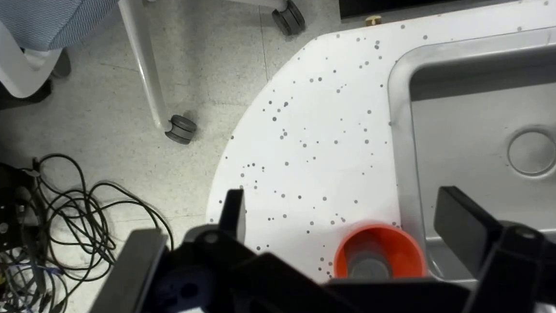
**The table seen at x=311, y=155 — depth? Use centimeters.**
27.6 cm

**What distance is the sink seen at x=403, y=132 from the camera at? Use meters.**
0.261 m

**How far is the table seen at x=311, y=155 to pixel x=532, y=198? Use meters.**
0.206 m

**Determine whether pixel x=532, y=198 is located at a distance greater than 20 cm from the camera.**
Yep

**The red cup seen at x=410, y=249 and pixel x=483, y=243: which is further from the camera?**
The red cup seen at x=410, y=249

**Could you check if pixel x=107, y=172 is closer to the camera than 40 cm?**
Nope

